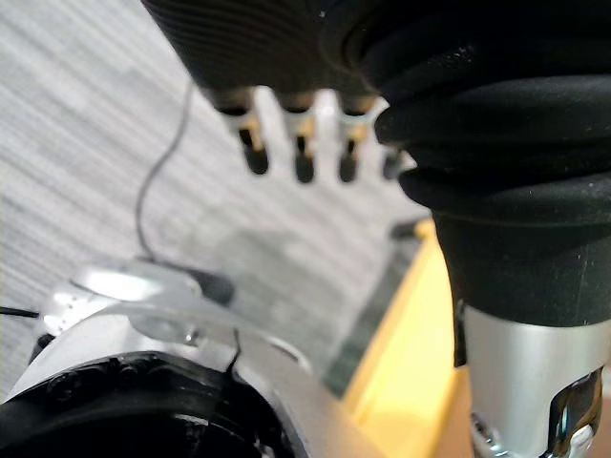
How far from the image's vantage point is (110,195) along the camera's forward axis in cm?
48.4

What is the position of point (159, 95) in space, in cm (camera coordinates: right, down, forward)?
(-27.8, -25.4, 52.3)

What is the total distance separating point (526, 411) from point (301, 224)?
56.1 cm

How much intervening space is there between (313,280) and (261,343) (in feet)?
1.50

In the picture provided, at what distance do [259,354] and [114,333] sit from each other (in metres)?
0.07

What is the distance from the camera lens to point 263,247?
579mm

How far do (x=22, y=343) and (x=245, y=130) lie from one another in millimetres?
525

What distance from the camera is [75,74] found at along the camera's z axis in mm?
478

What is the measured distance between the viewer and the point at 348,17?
51 mm

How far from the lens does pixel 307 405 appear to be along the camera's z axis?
0.416 ft

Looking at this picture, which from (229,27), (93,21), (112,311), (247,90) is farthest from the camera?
(93,21)

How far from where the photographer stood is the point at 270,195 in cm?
59.3

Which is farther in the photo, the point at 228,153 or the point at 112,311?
the point at 228,153

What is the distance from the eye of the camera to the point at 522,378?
6.0cm

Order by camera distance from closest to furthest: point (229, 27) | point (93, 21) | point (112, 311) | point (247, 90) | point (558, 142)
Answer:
point (558, 142) < point (229, 27) < point (247, 90) < point (112, 311) < point (93, 21)

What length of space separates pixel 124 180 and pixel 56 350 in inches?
17.54

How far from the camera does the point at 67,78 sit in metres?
0.47

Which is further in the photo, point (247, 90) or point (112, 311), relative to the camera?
point (112, 311)

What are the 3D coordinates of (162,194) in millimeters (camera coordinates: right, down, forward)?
(-269, -76, 514)

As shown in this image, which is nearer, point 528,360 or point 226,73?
point 528,360

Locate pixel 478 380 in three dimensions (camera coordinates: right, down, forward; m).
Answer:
(0.038, 0.033, 0.068)

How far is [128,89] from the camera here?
50.6 centimetres

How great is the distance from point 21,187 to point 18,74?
0.602ft
